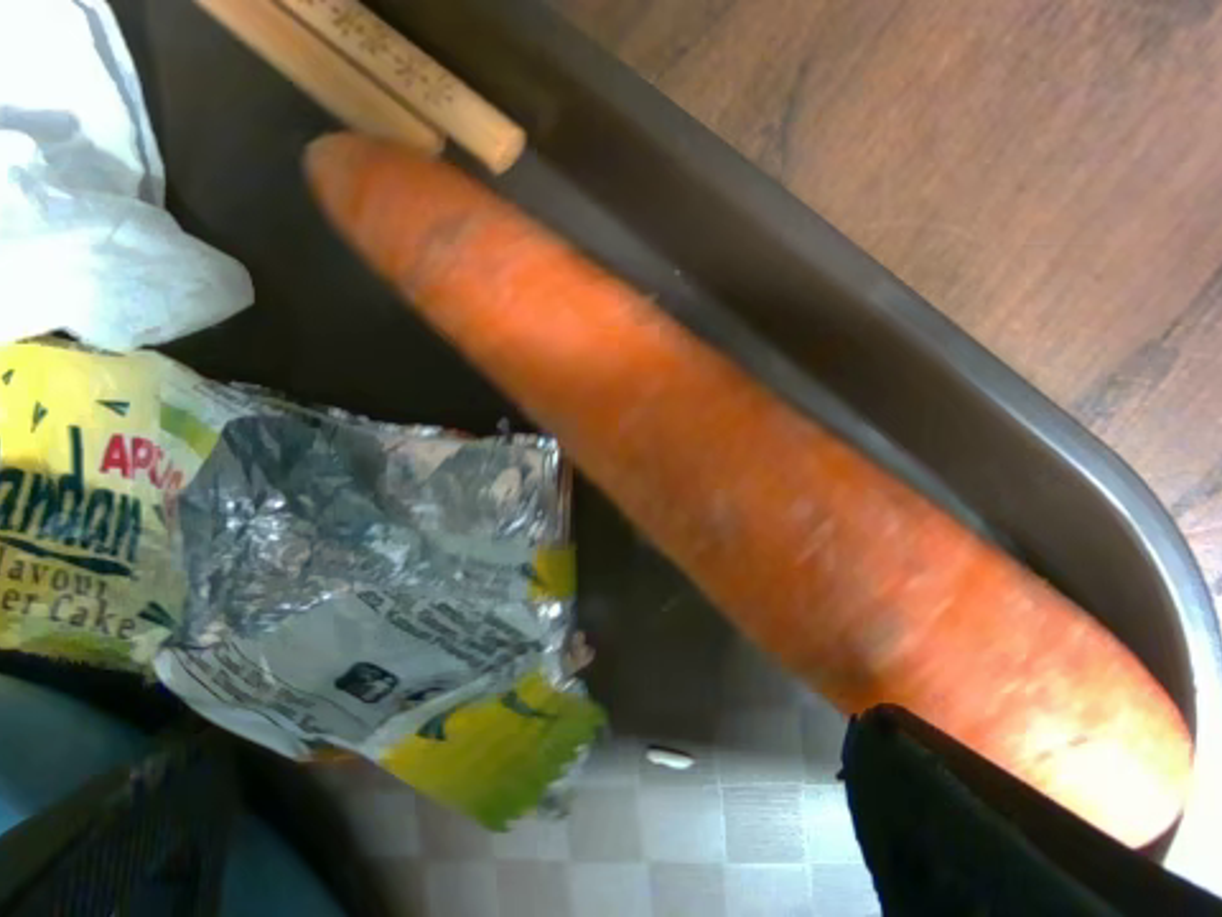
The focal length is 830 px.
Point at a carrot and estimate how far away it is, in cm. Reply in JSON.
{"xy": [907, 620], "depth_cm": 9.2}
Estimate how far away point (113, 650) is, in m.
0.134
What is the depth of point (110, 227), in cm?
12.4
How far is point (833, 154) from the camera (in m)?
0.117
